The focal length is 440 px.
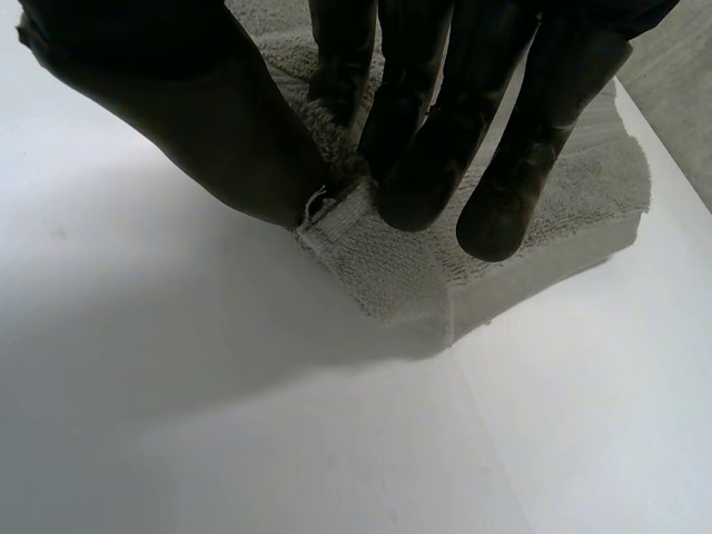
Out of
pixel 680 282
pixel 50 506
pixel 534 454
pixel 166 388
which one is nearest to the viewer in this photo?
pixel 50 506

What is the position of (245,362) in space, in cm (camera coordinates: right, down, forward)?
(-3.1, 2.8, 12.6)

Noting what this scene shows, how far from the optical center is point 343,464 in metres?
0.13

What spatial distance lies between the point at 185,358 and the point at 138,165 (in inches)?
2.49

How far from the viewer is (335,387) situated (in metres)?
0.14

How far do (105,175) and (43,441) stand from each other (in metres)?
0.07

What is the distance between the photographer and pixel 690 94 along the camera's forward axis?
1.766 ft

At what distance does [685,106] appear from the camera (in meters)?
0.54

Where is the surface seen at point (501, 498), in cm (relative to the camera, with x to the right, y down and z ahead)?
(5.3, 8.4, 15.5)

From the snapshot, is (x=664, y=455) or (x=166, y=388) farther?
(x=664, y=455)

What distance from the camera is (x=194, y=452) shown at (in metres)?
0.11

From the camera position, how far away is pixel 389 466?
0.14 metres

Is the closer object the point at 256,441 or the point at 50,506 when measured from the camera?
the point at 50,506

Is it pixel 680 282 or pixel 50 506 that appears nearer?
pixel 50 506

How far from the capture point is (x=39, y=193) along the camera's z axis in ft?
0.38

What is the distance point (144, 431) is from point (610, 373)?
23.0cm

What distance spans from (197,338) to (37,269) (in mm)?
43

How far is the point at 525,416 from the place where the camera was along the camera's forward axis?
18.2 cm

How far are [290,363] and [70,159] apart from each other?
0.09 meters

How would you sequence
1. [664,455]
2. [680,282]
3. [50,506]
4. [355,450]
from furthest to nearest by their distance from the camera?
[680,282], [664,455], [355,450], [50,506]

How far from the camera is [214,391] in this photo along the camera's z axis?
0.387ft

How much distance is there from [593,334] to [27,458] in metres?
0.25

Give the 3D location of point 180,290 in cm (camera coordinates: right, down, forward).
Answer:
(-4.9, 0.8, 12.5)
